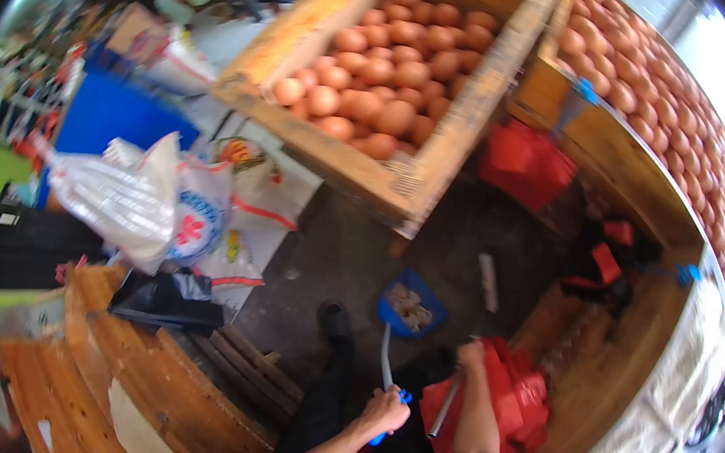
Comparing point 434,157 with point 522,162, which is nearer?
point 434,157

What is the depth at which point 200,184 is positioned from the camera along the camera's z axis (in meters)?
0.738

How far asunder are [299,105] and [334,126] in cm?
6.9

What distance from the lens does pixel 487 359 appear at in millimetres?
561

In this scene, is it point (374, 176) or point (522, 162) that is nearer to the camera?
point (374, 176)

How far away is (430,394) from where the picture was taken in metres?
0.622

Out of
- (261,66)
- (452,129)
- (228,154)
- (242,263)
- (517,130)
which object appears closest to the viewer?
(452,129)

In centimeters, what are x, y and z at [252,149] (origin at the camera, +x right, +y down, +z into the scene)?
(-40.4, -28.9, 93.4)

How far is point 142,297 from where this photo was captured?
717 mm

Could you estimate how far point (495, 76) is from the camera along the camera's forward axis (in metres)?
0.253

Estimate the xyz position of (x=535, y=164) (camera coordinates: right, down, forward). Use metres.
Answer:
(0.350, -0.128, 0.469)

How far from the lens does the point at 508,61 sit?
0.856 feet

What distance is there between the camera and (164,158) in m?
0.663

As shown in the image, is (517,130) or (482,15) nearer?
(482,15)

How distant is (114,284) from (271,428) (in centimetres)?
100.1

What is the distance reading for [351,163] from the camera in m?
0.267

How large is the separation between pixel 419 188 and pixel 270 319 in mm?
1245

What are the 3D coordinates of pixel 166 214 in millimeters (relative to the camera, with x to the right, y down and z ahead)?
(-546, -39, 623)

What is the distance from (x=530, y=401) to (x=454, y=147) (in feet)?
1.702

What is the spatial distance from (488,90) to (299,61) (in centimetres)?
29.9

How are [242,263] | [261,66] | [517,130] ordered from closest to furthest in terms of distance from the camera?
[261,66] < [517,130] < [242,263]

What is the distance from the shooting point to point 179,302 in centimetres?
89.6

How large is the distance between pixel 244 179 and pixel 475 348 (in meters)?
0.908
